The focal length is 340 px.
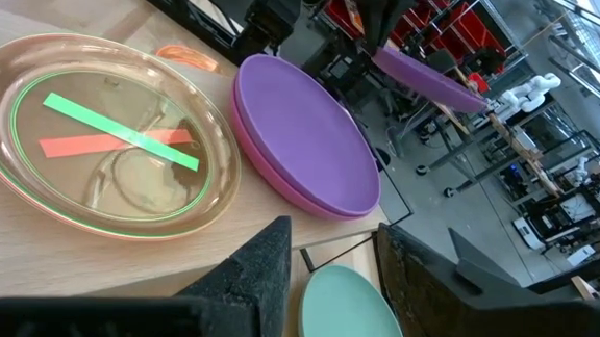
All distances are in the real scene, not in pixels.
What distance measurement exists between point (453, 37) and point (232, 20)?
4293mm

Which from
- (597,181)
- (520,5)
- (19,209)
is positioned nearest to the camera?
(19,209)

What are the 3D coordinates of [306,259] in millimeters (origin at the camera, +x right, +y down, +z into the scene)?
(10, 132, 489)

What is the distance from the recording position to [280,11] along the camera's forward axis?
61.5 centimetres

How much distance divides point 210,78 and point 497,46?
16.175ft

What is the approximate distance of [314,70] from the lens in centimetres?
302.1

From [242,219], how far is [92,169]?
0.102 m

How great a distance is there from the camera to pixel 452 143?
12.871ft

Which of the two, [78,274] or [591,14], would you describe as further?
[591,14]

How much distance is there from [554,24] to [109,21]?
5.390 meters

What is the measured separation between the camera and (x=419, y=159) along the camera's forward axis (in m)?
4.056

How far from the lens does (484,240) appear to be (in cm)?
384.7

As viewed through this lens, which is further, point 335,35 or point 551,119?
point 551,119

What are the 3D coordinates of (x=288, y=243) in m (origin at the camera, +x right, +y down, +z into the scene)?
(-0.003, 0.021, 0.094)

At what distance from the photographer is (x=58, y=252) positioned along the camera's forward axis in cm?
15.6

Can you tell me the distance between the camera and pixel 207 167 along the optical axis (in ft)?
0.807

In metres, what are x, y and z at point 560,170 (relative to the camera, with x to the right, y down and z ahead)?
(3.132, 0.018, 4.045)

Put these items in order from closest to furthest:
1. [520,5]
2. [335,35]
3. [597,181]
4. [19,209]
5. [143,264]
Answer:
[19,209]
[143,264]
[335,35]
[597,181]
[520,5]

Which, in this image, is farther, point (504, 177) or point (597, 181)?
point (504, 177)

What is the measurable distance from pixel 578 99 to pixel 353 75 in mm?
3179

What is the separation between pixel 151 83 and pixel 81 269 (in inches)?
6.10

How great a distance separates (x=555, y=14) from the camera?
13.990ft

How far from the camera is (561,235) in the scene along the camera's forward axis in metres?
3.973
